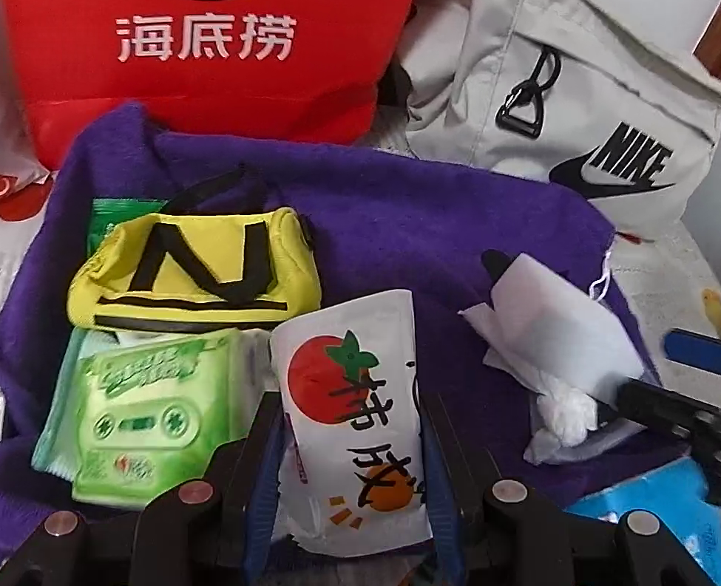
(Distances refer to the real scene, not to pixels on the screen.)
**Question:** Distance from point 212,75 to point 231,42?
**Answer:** 0.023 metres

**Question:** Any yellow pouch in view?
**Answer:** Yes

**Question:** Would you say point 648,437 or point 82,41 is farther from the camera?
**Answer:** Point 648,437

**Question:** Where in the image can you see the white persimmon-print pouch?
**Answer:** 355,428

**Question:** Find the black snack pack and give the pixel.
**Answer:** No black snack pack in view

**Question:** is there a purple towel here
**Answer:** Yes

